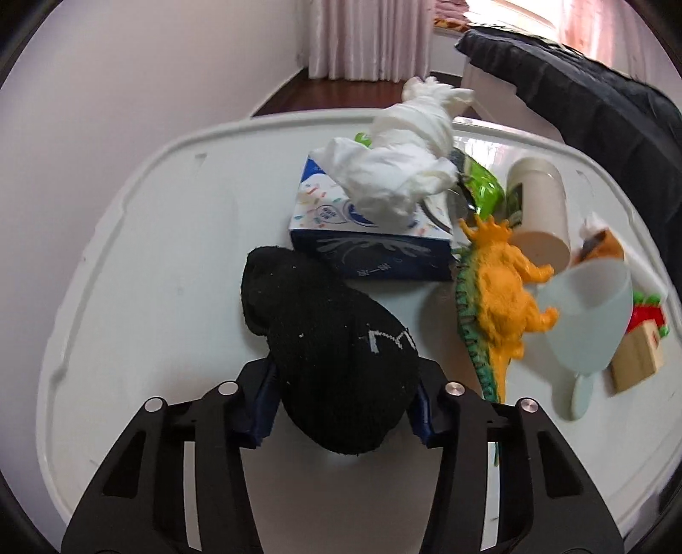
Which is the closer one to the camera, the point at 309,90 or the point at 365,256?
the point at 365,256

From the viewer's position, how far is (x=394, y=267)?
0.414ft

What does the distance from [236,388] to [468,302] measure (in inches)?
3.72

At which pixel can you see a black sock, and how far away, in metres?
(324,324), 0.081 metres

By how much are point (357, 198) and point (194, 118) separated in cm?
78.1

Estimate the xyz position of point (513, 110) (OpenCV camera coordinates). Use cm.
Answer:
(54.2, -53.0, 57.6)

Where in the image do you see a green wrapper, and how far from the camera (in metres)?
(481, 183), 0.152 metres

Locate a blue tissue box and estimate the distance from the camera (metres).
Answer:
(366, 243), 0.110 metres

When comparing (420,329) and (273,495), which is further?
(420,329)

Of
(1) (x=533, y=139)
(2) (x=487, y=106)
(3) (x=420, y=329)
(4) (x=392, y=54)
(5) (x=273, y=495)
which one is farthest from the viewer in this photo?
(4) (x=392, y=54)

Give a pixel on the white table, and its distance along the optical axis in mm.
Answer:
(149, 255), 156 mm

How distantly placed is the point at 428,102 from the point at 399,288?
0.308ft

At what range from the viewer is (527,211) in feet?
0.40

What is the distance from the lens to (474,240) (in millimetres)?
115

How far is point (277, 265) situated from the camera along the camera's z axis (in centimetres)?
10.3

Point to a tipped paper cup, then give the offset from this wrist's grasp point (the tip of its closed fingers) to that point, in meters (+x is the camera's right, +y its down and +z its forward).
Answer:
[541, 204], offset (0.117, -0.077, -0.013)

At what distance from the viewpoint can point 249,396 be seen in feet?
0.25

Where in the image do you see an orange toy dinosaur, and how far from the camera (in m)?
(498, 289), 0.095 m

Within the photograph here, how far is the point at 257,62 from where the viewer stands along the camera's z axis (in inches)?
31.74

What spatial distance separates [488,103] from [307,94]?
1.02 metres

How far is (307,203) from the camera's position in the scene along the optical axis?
11.0 cm

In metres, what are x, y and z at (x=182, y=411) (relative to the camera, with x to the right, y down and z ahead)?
(-0.054, 0.045, 0.067)

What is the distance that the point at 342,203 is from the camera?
0.11m
